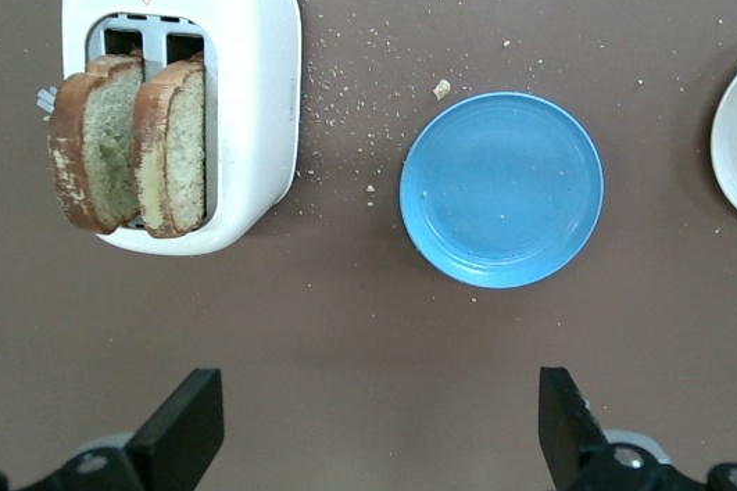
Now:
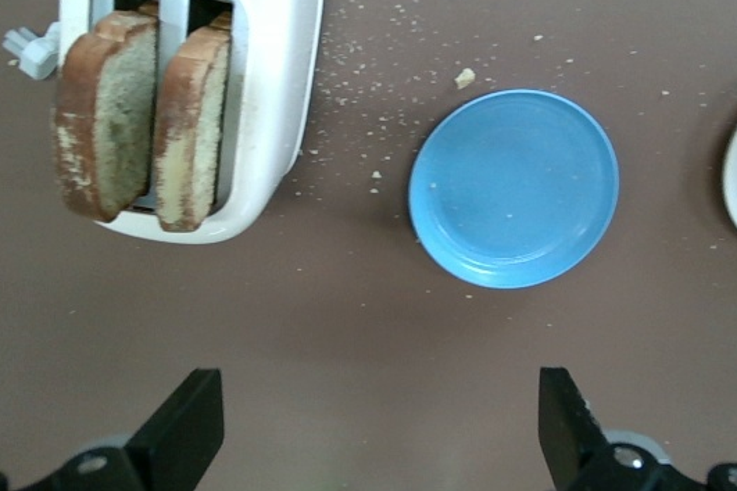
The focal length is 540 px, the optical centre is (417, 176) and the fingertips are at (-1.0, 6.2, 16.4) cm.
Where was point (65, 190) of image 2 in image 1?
[65, 206]
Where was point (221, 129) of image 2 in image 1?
[203, 148]
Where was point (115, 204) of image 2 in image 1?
[113, 218]
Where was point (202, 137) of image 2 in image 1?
[182, 154]
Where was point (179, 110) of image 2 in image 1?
[149, 126]
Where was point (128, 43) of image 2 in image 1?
[112, 78]
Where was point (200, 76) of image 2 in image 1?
[167, 97]
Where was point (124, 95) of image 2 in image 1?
[112, 122]
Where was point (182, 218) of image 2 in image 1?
[164, 223]
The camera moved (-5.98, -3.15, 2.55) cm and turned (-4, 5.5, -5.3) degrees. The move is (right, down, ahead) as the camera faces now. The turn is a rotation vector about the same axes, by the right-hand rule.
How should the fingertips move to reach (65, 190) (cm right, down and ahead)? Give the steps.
In image 1: (65, 206)
Lens distortion: small
Corrected for the turn = (65, 206) rotated by (4, -5.5, 5.3) degrees = (-14, 132)
Parallax in x = -14 - 65 = -79 px
Pixels from centre = -14 - 417 = -431 px
Depth = (focal length × move right - pixels from centre × move ahead) / parallax = (540 × (-5.98) - (-431) × 2.55) / (-79) = (-3229.2 - (-1099.05)) / (-79) = -2130.15 / (-79) = 27.0 cm
Right of the camera ≈ -17.8 cm
Down from the camera ≈ 0.7 cm
From the fingertips = (right, down, depth) - fingertips = (-17.8, 0.7, 27.0) - (-1.0, 6.2, 16.4) = (-16.8, -5.5, 10.6) cm
Would closing now pinch that exact spot? no
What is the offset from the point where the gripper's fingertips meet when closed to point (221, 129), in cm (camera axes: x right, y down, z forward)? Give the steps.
In image 1: (203, 148)
Lens distortion: small
Corrected for the turn = (203, 148) rotated by (4, -5.5, 5.3) degrees = (144, 85)
Parallax in x = 144 - 221 = -77 px
Pixels from centre = 144 - 417 = -273 px
Depth = (focal length × move right - pixels from centre × move ahead) / parallax = (540 × (-5.98) - (-273) × 2.55) / (-77) = (-3229.2 - (-696.15)) / (-77) = -2533.05 / (-77) = 32.9 cm
Right of the camera = (x - centre x) × depth / focal length = (221 - 417) × 32.9 / 540 = -11.9 cm
Down from the camera = (y - centre y) × depth / focal length = (129 - 176) × 32.9 / 540 = -2.9 cm
From the fingertips = (right, down, depth) - fingertips = (-11.9, -2.9, 32.9) - (-1.0, 6.2, 16.4) = (-10.9, -9.1, 16.5) cm
Would closing now pinch that exact spot? no
